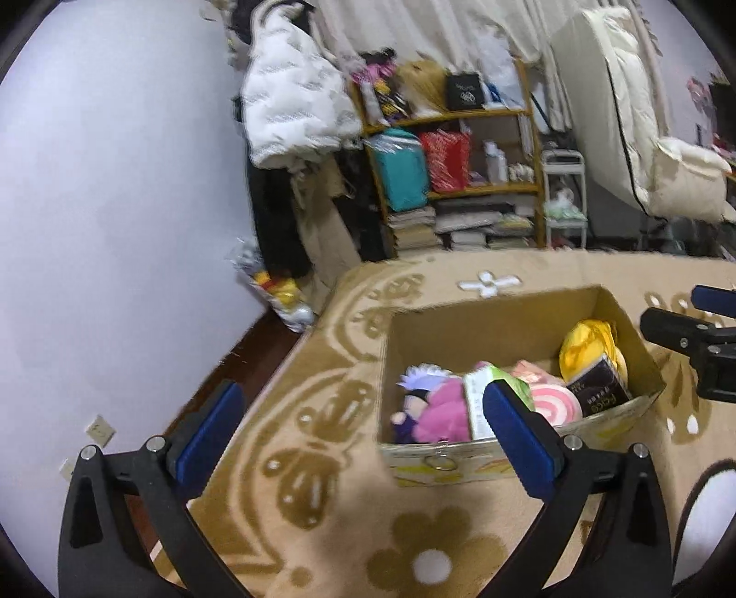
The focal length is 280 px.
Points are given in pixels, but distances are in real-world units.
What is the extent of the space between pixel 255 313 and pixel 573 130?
65.89 inches

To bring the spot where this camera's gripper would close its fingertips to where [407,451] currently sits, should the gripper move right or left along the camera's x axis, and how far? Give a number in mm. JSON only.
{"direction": "right", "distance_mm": 29}

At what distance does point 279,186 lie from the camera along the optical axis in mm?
963

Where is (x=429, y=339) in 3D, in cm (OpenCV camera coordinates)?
(7.0, 4.1, 29.4)

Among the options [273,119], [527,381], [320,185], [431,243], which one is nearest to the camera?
[527,381]

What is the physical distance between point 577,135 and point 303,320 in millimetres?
1473

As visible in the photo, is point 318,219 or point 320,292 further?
point 320,292

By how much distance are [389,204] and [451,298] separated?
2.540 feet

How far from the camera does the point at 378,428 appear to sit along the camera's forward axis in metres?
0.179

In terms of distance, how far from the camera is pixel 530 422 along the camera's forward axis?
7.3 centimetres

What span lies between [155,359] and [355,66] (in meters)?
1.314

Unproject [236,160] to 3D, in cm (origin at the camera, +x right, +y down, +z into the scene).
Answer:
(-58.2, -64.1, 109.3)

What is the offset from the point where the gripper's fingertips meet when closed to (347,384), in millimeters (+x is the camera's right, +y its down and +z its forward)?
(-23, 79, 242)

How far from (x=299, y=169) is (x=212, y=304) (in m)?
0.636

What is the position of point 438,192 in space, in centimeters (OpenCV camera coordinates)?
(30.4, -44.1, 107.0)

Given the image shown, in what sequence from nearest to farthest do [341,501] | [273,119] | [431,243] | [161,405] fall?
[341,501] → [273,119] → [161,405] → [431,243]

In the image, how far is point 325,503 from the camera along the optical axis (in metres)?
0.234

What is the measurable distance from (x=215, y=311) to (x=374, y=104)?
1.045 metres

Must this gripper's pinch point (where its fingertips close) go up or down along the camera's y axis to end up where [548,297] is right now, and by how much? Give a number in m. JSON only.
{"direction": "up", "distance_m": 0.037}

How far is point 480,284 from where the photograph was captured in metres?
0.470

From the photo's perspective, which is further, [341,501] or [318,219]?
[318,219]

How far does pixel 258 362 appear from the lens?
120.8 cm

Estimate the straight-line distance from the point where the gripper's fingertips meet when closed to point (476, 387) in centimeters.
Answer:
9.7

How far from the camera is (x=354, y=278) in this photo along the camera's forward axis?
66.0cm

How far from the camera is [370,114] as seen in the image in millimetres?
952

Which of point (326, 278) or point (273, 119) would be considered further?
point (326, 278)

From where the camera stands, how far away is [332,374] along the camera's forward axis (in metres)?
0.399
